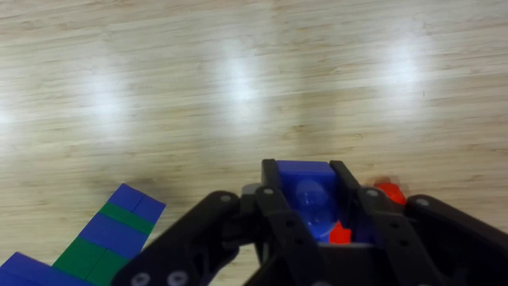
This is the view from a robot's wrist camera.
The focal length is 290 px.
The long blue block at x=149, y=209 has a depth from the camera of 36.6cm.
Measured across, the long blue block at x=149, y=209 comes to 3.0cm.
